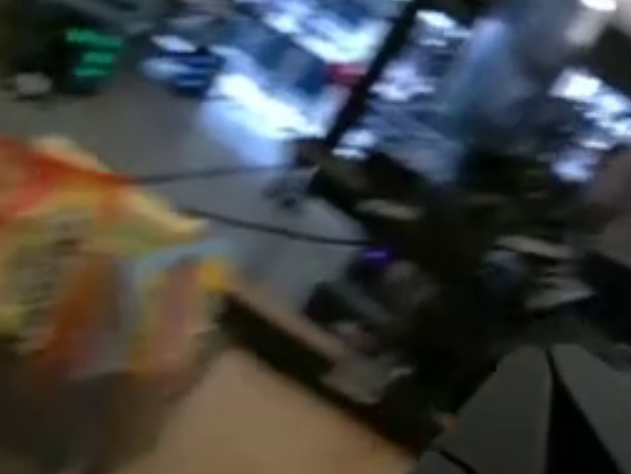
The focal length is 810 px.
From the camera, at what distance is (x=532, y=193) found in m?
0.683

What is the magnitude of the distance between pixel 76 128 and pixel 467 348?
3319 mm

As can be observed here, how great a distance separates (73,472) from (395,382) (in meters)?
0.388

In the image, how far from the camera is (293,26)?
457.7 cm

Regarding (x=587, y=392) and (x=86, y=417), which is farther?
(x=86, y=417)

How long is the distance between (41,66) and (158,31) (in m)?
0.644

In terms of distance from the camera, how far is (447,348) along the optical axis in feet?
2.631

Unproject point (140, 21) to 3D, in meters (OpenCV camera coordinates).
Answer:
(-0.929, -1.185, 4.659)

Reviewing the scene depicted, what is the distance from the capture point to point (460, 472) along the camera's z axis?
0.068m

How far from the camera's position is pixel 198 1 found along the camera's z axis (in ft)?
15.406

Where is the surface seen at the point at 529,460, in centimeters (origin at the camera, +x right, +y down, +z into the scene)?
(1.9, 2.0, 6.9)

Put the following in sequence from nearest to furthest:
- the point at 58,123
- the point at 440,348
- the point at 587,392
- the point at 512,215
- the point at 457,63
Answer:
the point at 587,392, the point at 512,215, the point at 440,348, the point at 457,63, the point at 58,123

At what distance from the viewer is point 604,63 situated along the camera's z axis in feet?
13.360

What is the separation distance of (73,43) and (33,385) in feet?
14.280

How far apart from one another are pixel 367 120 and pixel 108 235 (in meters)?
0.848

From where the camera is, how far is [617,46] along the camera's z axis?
4036mm

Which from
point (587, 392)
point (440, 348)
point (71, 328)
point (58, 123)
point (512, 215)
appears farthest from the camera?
point (58, 123)

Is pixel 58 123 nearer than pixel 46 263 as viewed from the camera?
No

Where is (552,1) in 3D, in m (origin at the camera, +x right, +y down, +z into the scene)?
(0.408, -0.408, 1.344)

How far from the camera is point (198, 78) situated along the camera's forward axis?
4.745 meters

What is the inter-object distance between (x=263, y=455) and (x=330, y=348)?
244mm

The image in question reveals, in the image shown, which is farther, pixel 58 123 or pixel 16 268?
pixel 58 123

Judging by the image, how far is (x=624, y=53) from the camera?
4.028m
